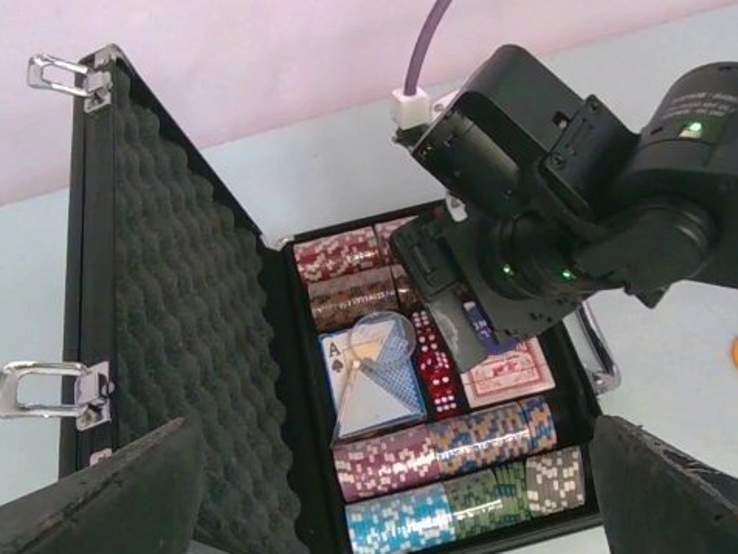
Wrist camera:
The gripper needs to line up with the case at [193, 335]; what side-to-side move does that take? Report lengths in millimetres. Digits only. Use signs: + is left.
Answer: 122
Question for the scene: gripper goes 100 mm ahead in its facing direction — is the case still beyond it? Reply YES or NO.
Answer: YES.
